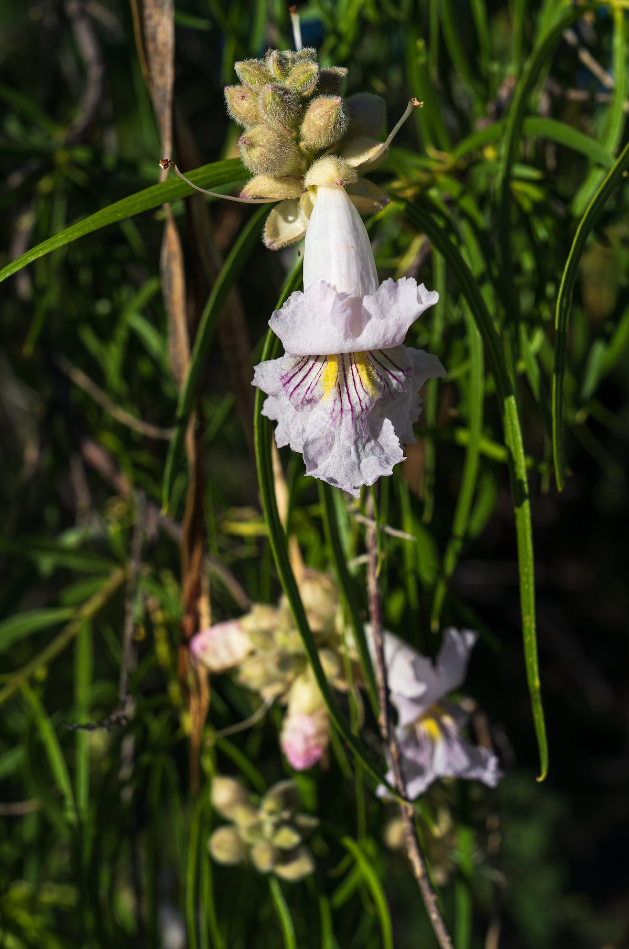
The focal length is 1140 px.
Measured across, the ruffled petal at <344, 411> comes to two centimetres.
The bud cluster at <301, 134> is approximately two centimetres in width.
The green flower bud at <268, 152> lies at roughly thirteen centimetres from the camera.
